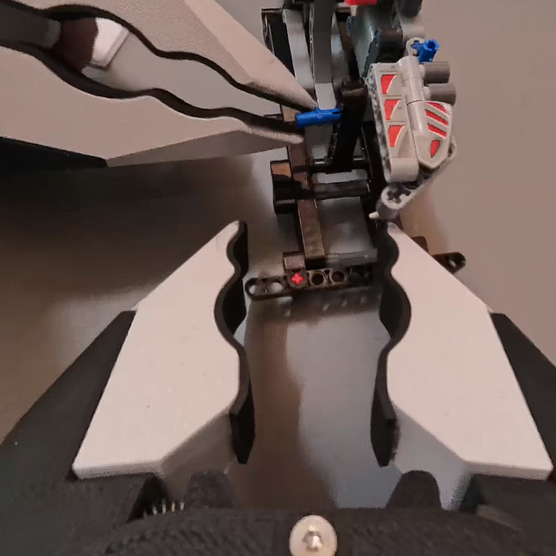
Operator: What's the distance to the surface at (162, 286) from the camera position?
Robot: 4.0 inches
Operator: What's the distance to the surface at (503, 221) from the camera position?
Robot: 6.9 inches
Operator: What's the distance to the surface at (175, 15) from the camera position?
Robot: 4.5 inches
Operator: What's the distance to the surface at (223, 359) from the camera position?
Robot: 3.2 inches
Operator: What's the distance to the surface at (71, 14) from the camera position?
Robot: 4.6 inches
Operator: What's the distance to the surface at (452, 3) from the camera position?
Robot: 8.7 inches
